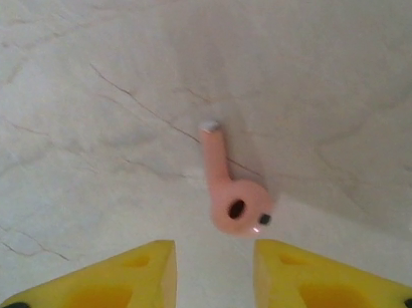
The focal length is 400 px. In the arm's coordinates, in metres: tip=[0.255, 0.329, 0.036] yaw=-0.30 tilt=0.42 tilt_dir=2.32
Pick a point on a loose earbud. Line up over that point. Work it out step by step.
Loose earbud: pixel (232, 193)
Spot straight below the gripper: (238, 219)
Error right in the image ≈ -0.002 m
Error up in the image ≈ 0.008 m
Image right, in the arm's axes = (cos(yaw), sin(yaw)) = (cos(-0.30), sin(-0.30)) = (0.955, -0.296)
Image up, in the arm's axes = (-sin(yaw), cos(yaw)) = (0.296, 0.955)
Move = error right × image right + error up × image up = -0.002 × (0.955, -0.296) + 0.008 × (0.296, 0.955) = (0.000, 0.008) m
Target = tip + move = (0.255, 0.329) + (0.000, 0.008) = (0.255, 0.337) m
Length of the move = √(0.000² + 0.008²) = 0.008 m
Lined up already (within 0.02 m)? 0.008 < 0.02, so yes
